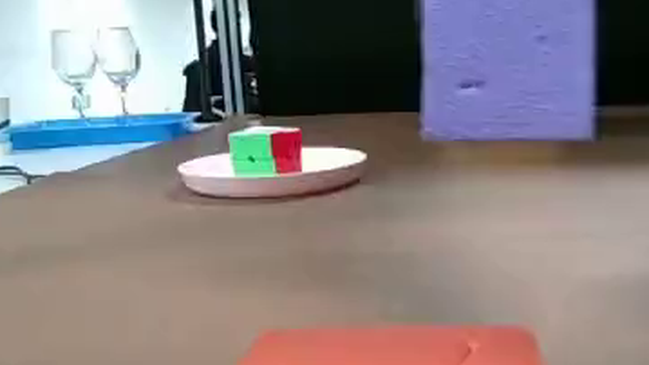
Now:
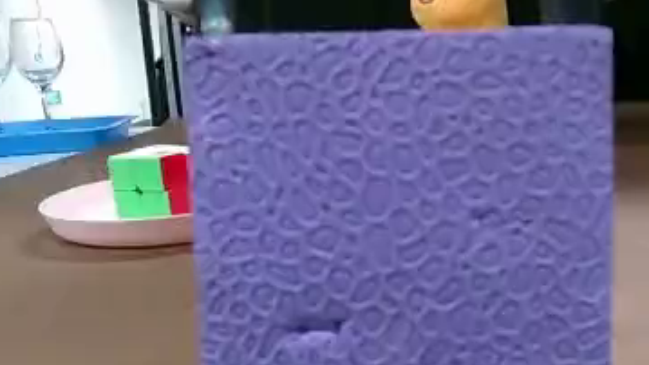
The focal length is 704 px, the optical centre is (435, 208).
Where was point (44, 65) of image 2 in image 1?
[122, 68]
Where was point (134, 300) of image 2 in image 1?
[272, 222]
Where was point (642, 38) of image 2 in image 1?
[645, 50]
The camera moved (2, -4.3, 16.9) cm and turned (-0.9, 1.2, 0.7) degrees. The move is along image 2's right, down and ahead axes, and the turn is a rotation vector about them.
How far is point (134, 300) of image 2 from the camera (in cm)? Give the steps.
In image 1: (272, 222)
Lens distortion: small
Without the rotation = (272, 222) rotated by (0.9, -1.2, -0.7) degrees = (257, 213)
Disparity in x = 257 - 134 = 123 px
Pixels from centre = 257 - 435 = -178 px
Depth = (focal length × move right - pixels from centre × move ahead) / disparity = (704 × 2 - (-178) × 16.9) / 123 = (1408 - (-3008.2)) / 123 = 4416.2 / 123 = 35.9 cm
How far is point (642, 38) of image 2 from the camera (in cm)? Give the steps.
In image 1: (645, 50)
Lens distortion: small
Without the rotation = (645, 50) rotated by (0.9, -1.2, -0.7) degrees = (628, 37)
Disparity in x = 628 - 642 = -14 px
Pixels from centre = 628 - 435 = 193 px
Depth = (focal length × move right - pixels from centre × move ahead) / disparity = (704 × 2 - 193 × 16.9) / (-14) = (1408 - 3261.7) / (-14) = -1853.7 / (-14) = 132.4 cm
